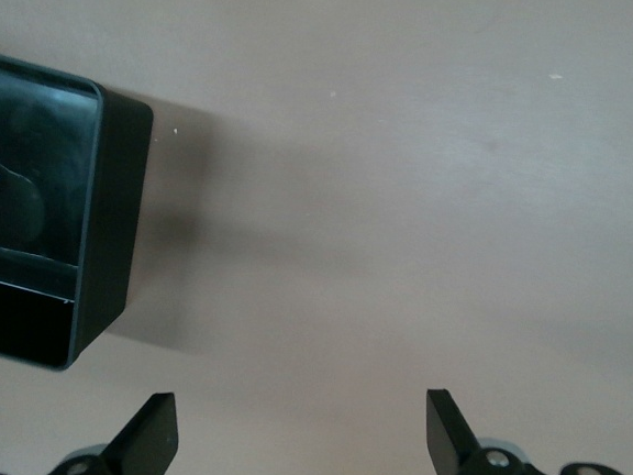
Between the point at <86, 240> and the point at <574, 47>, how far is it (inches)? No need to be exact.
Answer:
17 in.
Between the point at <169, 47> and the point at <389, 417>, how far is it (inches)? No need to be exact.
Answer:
17 in.
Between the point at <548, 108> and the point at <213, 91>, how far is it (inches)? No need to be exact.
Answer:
12 in.
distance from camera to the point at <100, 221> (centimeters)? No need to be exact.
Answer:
35 cm.
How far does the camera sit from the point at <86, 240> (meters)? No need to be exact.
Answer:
0.33 m.
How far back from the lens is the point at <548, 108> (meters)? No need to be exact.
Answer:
0.37 m.
